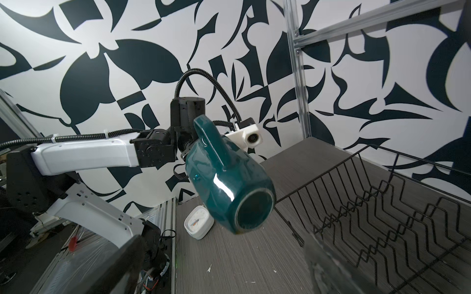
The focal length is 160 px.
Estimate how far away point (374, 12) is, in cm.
41.0
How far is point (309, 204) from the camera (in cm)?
51.2
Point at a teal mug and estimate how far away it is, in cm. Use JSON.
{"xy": [233, 183], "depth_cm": 15.5}
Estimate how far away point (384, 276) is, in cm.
32.1
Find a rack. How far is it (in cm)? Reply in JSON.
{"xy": [386, 214], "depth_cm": 41.0}
